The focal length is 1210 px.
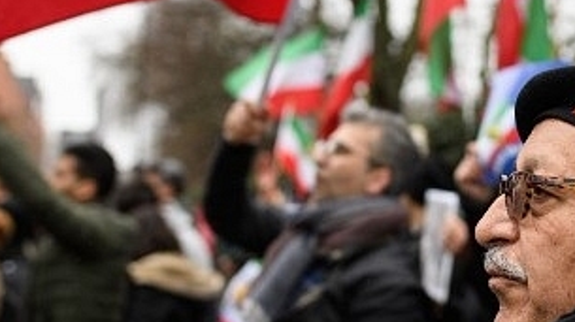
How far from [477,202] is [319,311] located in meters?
0.68

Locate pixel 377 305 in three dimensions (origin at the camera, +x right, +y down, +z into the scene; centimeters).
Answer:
(31, 49, 408)

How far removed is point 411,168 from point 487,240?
265 cm

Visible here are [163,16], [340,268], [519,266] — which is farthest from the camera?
[163,16]

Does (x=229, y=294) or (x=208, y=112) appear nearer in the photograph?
(x=229, y=294)

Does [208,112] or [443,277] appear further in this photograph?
[208,112]

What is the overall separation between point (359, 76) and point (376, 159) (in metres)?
3.33

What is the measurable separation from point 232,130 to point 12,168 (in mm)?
1621

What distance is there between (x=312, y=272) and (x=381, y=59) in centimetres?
1113

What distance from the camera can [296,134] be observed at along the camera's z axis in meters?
9.39

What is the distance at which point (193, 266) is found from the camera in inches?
255

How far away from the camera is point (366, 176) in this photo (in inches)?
178

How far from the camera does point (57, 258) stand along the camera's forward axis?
5.88 m

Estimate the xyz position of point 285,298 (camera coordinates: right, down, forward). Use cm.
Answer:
(-1, 47, 417)

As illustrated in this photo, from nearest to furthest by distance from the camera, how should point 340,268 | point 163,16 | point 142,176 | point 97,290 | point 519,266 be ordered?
point 519,266 < point 340,268 < point 97,290 < point 142,176 < point 163,16

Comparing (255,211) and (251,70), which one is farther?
(251,70)

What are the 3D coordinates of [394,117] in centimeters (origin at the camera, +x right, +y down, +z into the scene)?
(42, -17, 472)

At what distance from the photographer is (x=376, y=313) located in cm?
408

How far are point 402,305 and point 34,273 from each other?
2480 millimetres

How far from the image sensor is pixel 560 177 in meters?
1.94

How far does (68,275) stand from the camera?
19.1 ft

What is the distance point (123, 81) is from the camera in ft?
122

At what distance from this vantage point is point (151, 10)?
1357 inches
